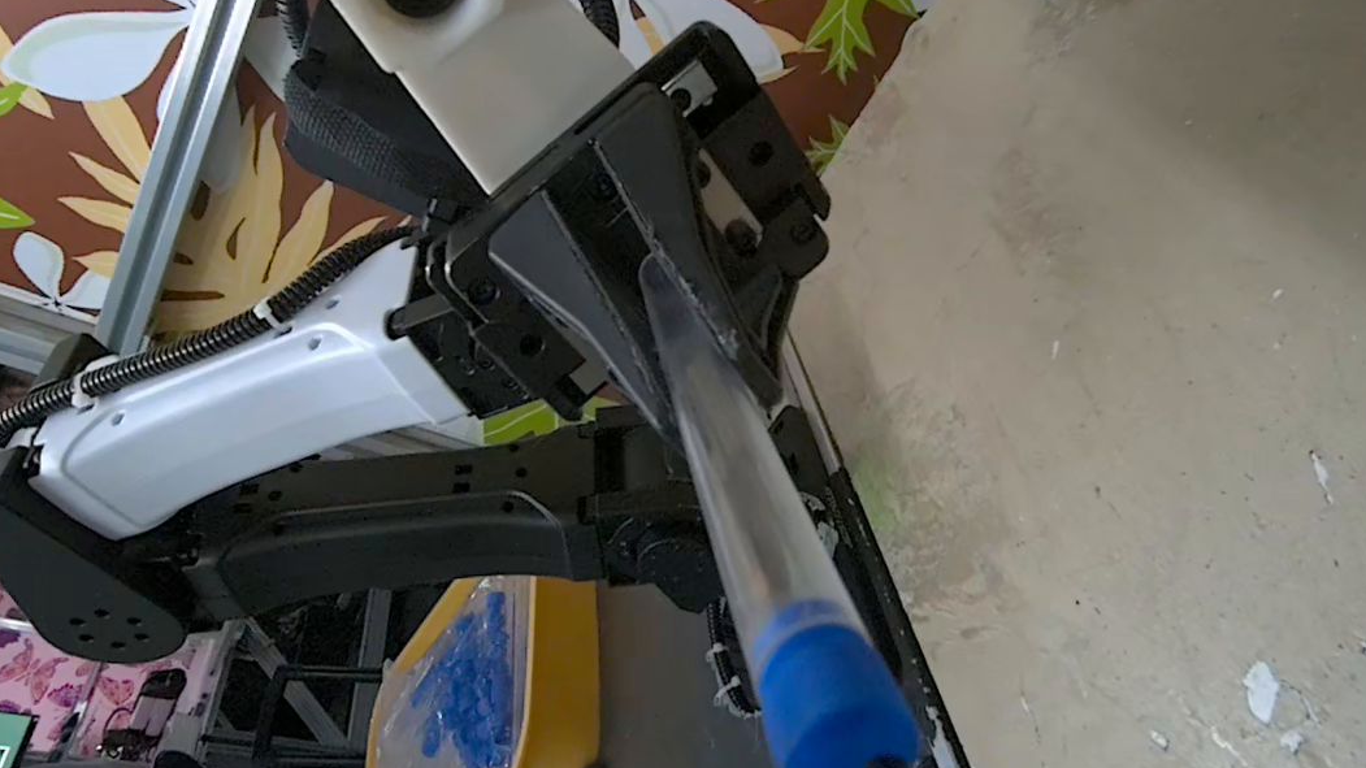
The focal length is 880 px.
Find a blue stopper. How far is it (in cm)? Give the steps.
Position in the image: (837, 717)
Edge pixels: (771, 751), (900, 689)
Apparent size = sqrt((900 - 771)^2 + (751 - 689)^2) = 143 px
Physical size: about 1.5 cm
Depth = focal length * physical size / apparent size = 880 * 1.5 / 143 = 9.2 cm
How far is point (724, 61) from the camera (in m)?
0.236
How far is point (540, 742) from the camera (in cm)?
62.7
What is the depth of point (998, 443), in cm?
43.3
